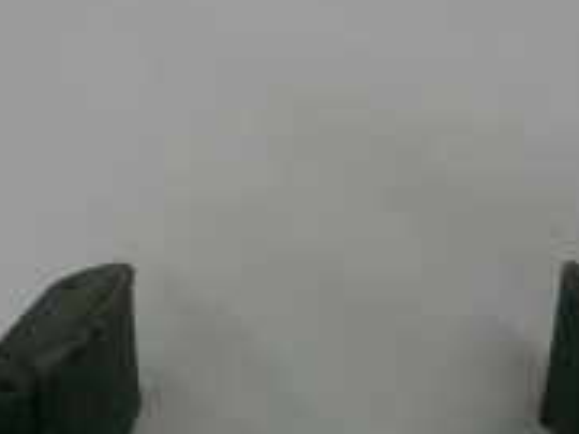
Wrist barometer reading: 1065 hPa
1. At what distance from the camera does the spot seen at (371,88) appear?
approximately 14.1cm
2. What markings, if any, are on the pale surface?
A few tiny dark specks
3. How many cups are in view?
None
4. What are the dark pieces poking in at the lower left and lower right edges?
Gripper fingers
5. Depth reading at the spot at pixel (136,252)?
approximately 12.0cm
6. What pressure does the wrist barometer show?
1065 hPa
